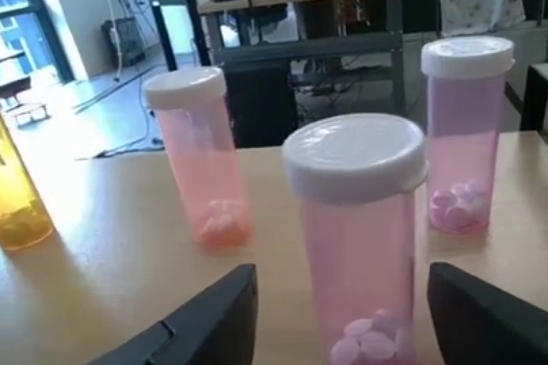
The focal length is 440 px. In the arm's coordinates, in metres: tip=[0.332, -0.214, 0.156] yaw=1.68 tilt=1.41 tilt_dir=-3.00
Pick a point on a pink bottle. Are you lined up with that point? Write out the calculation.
Pink bottle: pixel (357, 254)
Going straight down, the gripper lands at: (351, 279)
Gap right in the picture ≈ 0.003 m
Gap up in the picture ≈ -0.018 m (as if seen from straight overhead; perspective puts the point's pixel above the landing spot)
Picture right, in the arm's axes = (cos(yaw), sin(yaw)) = (cos(1.68), sin(1.68)) = (-0.109, 0.994)
Picture up, in the arm's axes = (-sin(yaw), cos(yaw)) = (-0.994, -0.109)
Move = gap right * picture right + gap up * picture up = 0.003 * (-0.109, 0.994) + (-0.018) * (-0.994, -0.109) = (0.018, 0.005) m
New position = tip + move = (0.332, -0.214) + (0.018, 0.005) = (0.350, -0.209) m
Length of the move = sqrt(0.018^2 + 0.005^2) = 0.019 m
Lined up (within 0.02 m)? 0.019 < 0.02, so yes
